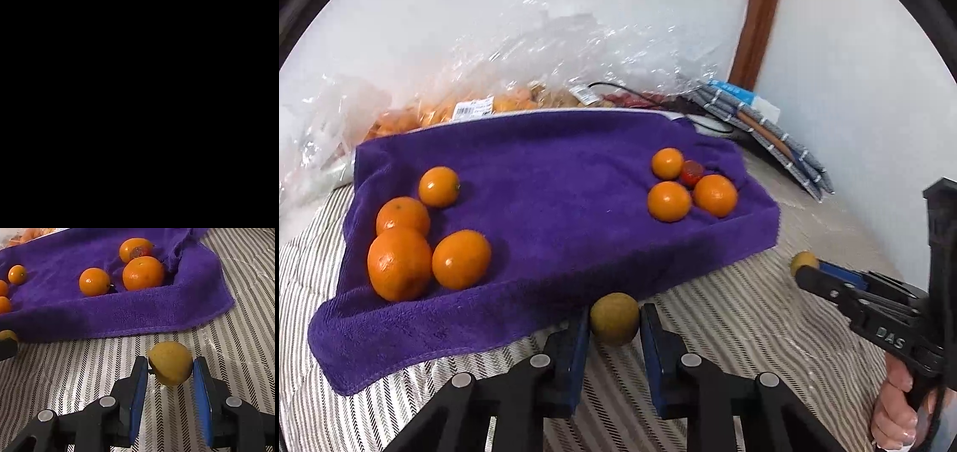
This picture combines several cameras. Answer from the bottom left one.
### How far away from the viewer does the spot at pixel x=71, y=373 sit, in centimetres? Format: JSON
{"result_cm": 17.0}

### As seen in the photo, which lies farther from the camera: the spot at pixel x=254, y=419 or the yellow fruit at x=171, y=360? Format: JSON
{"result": "yellow fruit at x=171, y=360"}

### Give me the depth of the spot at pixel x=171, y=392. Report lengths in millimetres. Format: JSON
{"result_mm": 138}

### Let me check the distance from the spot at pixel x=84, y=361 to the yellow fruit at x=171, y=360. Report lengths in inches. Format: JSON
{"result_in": 3.4}

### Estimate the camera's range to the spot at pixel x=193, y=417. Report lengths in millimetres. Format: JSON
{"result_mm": 123}

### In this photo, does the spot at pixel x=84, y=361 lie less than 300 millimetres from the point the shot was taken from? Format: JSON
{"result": true}

